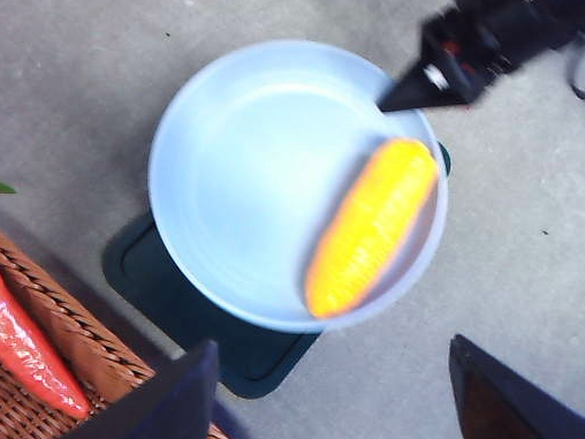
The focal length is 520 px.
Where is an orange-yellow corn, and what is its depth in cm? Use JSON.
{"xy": [373, 226], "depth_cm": 37.0}
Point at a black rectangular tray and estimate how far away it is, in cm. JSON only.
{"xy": [154, 284], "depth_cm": 39.7}
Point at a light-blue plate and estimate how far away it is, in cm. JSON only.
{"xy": [247, 169], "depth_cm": 40.0}
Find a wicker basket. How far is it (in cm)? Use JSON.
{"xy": [28, 410], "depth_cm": 35.6}
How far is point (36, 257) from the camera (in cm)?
39.7
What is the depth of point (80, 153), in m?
0.425
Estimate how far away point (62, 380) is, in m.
0.344
